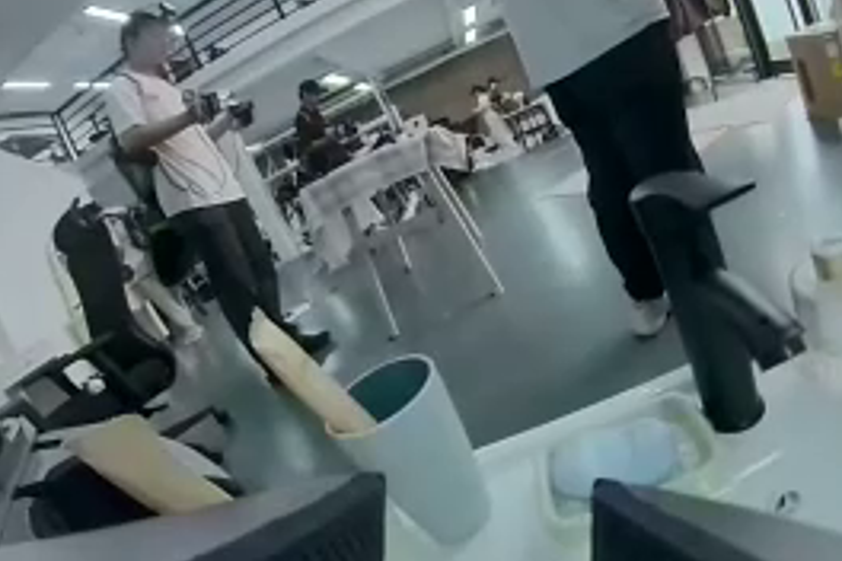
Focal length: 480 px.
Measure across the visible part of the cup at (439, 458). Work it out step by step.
Actual size ≈ 12.6 cm
Endpoints: (358, 377), (489, 508)
Apparent size = √((489 - 358)² + (508 - 377)²) = 185 px
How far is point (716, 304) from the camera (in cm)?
24.0
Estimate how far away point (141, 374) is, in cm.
147.2
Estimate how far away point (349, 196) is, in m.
1.742
